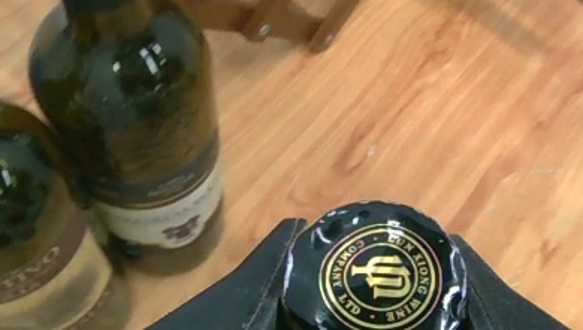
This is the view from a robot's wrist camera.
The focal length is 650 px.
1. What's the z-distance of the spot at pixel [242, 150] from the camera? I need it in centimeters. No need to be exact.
48 cm
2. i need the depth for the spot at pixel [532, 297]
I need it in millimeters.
439 mm
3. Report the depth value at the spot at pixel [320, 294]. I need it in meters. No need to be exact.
0.11 m
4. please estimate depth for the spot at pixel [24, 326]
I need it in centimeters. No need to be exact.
30 cm
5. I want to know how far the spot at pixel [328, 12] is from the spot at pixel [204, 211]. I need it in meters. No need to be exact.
0.22 m
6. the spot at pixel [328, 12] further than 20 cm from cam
yes
